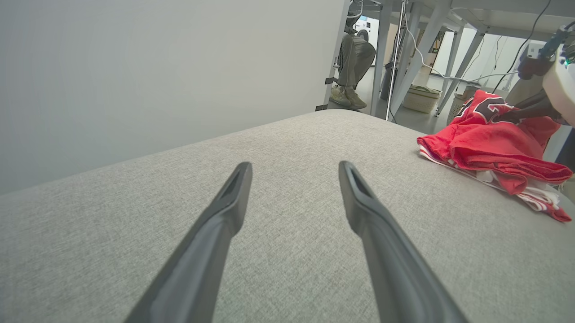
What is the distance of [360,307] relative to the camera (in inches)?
5.15

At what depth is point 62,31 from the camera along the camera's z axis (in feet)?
0.98

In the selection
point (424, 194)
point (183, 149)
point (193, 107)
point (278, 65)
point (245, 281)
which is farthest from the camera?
point (278, 65)

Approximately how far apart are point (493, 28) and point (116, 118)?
1588mm

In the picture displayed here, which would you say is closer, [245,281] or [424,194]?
[245,281]

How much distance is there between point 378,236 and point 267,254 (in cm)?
10.2

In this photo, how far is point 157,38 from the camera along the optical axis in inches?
15.02

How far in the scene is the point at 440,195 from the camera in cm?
25.3

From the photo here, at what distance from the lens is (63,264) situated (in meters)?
0.13

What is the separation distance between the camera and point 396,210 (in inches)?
8.58

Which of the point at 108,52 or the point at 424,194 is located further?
the point at 108,52

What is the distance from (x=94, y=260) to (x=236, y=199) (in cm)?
12.8

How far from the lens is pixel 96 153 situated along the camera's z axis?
15.49 inches

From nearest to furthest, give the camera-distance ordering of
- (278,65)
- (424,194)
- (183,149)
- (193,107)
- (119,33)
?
(424,194) < (183,149) < (119,33) < (193,107) < (278,65)

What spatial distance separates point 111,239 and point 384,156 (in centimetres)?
32.7

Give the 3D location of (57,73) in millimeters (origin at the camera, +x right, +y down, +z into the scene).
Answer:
(-349, -121, 315)

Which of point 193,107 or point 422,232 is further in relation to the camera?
point 193,107

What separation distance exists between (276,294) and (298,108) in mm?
624

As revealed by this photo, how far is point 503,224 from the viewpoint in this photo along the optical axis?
22.5cm

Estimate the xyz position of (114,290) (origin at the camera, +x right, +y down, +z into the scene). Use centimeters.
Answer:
(-9.9, 7.9, 12.0)

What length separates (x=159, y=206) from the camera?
7.17 inches

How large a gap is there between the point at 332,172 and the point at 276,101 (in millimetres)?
419

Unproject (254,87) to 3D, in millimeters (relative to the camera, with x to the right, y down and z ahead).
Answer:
(-84, -169, 563)
